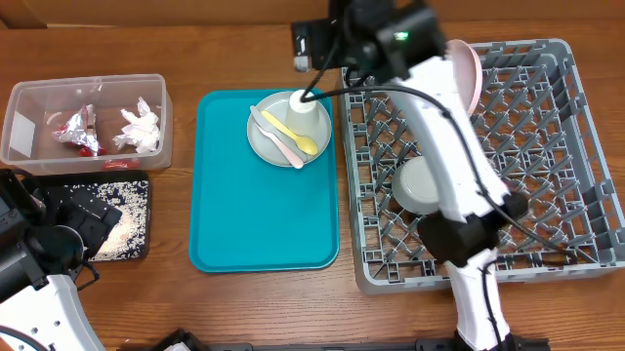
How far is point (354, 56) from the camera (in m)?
0.492
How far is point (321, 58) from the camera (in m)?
0.627
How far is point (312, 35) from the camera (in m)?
0.616
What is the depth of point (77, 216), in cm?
57.6
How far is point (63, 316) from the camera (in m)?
0.394
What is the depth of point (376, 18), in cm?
50.7
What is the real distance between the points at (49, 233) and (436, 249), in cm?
43.9
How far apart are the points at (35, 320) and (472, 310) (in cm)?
52.3
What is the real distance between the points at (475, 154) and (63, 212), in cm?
50.8
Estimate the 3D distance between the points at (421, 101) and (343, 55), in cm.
16.3
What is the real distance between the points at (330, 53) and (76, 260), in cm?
42.3
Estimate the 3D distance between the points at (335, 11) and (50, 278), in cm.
41.0
